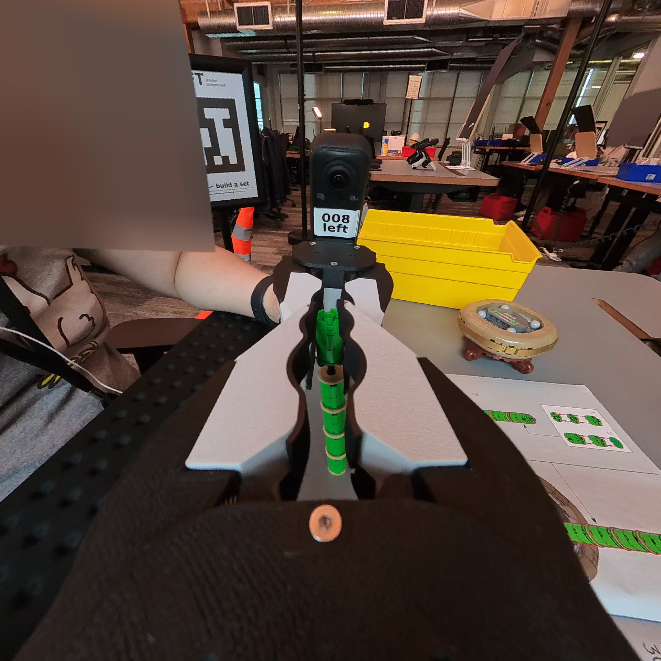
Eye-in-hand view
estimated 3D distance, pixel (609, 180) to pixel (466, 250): 2.737 m
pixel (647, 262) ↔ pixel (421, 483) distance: 3.117 m
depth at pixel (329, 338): 0.149 m
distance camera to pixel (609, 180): 2.080 m
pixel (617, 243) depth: 2.348 m
